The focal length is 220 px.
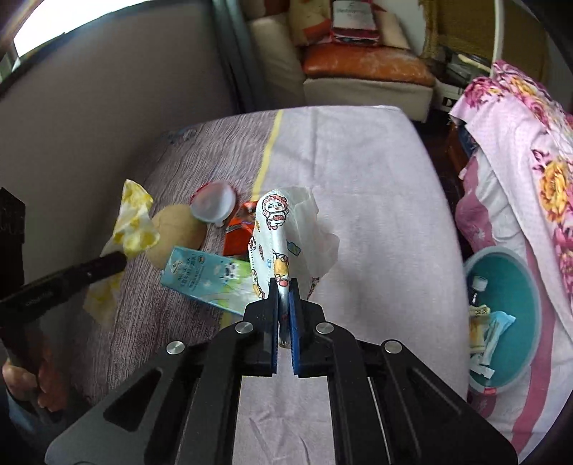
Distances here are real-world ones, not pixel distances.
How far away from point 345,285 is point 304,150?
0.210m

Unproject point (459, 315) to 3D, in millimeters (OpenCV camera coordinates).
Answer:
(184, 88, 162)

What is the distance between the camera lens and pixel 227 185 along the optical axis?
11.43 inches

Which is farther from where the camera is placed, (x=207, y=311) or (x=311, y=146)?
(x=311, y=146)

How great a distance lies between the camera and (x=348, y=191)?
0.265 m

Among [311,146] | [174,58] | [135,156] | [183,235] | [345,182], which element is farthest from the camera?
[174,58]

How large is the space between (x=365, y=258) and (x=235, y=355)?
18.6cm

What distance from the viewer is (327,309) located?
0.651 ft

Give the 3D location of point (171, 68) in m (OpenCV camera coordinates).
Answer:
(-0.385, -0.562, 0.532)

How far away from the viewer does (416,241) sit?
8.43 inches

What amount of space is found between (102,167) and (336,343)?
23.54 inches

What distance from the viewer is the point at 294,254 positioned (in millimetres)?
121

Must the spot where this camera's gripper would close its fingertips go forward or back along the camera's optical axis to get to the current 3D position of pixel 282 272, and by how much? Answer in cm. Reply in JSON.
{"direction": "back", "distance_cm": 1.9}

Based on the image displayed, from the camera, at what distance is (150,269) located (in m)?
0.262

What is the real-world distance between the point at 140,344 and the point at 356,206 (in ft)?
1.052

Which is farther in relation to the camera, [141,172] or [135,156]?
[135,156]

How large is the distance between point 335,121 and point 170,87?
0.601 metres

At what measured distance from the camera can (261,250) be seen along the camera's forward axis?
128mm

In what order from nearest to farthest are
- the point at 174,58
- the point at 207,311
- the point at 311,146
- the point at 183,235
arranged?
the point at 207,311 → the point at 183,235 → the point at 311,146 → the point at 174,58

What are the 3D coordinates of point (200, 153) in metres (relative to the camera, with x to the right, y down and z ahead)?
(-0.152, -0.142, 0.367)

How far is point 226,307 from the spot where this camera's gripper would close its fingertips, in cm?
7.1

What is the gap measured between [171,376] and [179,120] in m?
0.820

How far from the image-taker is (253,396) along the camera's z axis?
164 millimetres

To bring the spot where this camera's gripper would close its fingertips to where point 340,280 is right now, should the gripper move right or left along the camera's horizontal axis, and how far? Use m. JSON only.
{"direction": "right", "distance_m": 0.056}

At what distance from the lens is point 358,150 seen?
301 millimetres

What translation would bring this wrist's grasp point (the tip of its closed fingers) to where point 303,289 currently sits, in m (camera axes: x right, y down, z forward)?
(0.010, -0.003, -0.007)

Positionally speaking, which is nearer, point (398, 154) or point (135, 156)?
point (398, 154)
